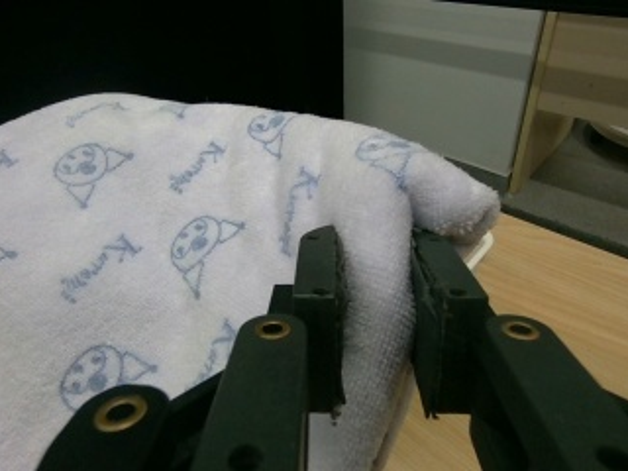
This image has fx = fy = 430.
Query: What depth does the camera see the spot at (609, 75) at?
a: 234.5cm
b: 108.7cm
Result: b
Query: checking depth order, the spot at (475, 375) or the spot at (627, 144) nearer the camera?
a: the spot at (475, 375)
b: the spot at (627, 144)
Result: a
Query: Between the spot at (475, 375) and the spot at (381, 350), what's the distance, in centimetres?
Result: 1.9cm
Query: Please determine how far apart the spot at (313, 336) and the spot at (523, 189) are.
a: 271.5cm
b: 89.7cm
c: 156.0cm
Result: c
Query: Between the spot at (523, 189) and the spot at (511, 332), which is at greater depth?
a: the spot at (511, 332)
b: the spot at (523, 189)
Result: b
Query: What's the distance from my viewpoint to the spot at (381, 350)?
a: 8.5cm
b: 5.5cm
Result: a
